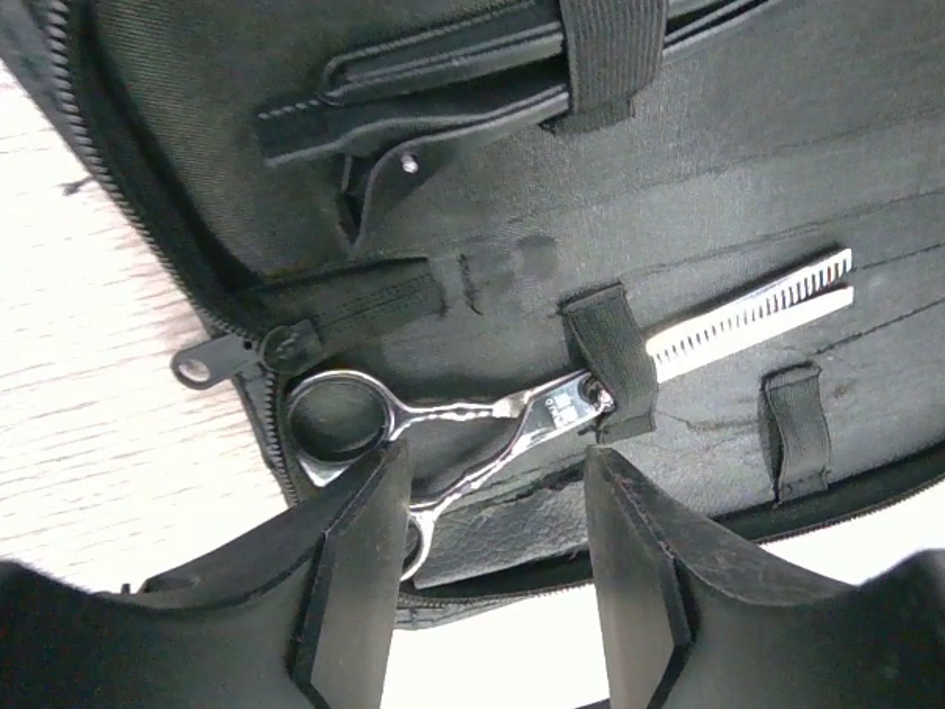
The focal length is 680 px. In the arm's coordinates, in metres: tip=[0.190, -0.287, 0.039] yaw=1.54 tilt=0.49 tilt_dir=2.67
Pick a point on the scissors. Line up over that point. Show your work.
Scissors: at (559, 406)
Going straight down, the gripper lands at: (479, 427)
Gap right in the image: about 0.019 m
Gap up in the image: about 0.005 m
Image right, in the arm's axes = (cos(yaw), sin(yaw)) = (cos(1.54), sin(1.54)) = (0.031, 1.000)
Image up, in the arm's axes = (-sin(yaw), cos(yaw)) = (-1.000, 0.031)
Move = gap right * image right + gap up * image up = 0.019 * (0.031, 1.000) + 0.005 * (-1.000, 0.031) = (-0.004, 0.019) m
Target = tip + move = (0.190, -0.287) + (-0.004, 0.019) = (0.186, -0.268) m
Distance to move = sqrt((-0.004)^2 + 0.019^2) = 0.019 m
Lined up to begin with (within 0.02 m)? 0.019 < 0.02, so yes
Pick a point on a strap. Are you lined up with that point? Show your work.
Strap: at (601, 324)
Going straight down, the gripper lands at: (479, 427)
Gap right in the image: about 0.029 m
Gap up in the image: about 0.024 m
Image right, in the arm's axes = (cos(yaw), sin(yaw)) = (cos(1.54), sin(1.54)) = (0.031, 1.000)
Image up, in the arm's axes = (-sin(yaw), cos(yaw)) = (-1.000, 0.031)
Move = gap right * image right + gap up * image up = 0.029 * (0.031, 1.000) + 0.024 * (-1.000, 0.031) = (-0.023, 0.030) m
Target = tip + move = (0.190, -0.287) + (-0.023, 0.030) = (0.167, -0.257) m
Distance to move = sqrt((-0.023)^2 + 0.030^2) = 0.038 m
Lined up (within 0.02 m)? 0.038 >= 0.02, so no
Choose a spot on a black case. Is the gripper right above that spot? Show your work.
Black case: at (850, 124)
Going straight down, the gripper lands at: (479, 427)
Gap right in the image: about 0.085 m
Gap up in the image: about 0.069 m
Image right, in the arm's axes = (cos(yaw), sin(yaw)) = (cos(1.54), sin(1.54)) = (0.031, 1.000)
Image up, in the arm's axes = (-sin(yaw), cos(yaw)) = (-1.000, 0.031)
Move = gap right * image right + gap up * image up = 0.085 * (0.031, 1.000) + 0.069 * (-1.000, 0.031) = (-0.066, 0.087) m
Target = tip + move = (0.190, -0.287) + (-0.066, 0.087) = (0.124, -0.200) m
Distance to move = sqrt((-0.066)^2 + 0.087^2) = 0.109 m
Lined up (within 0.02 m)? 0.109 >= 0.02, so no
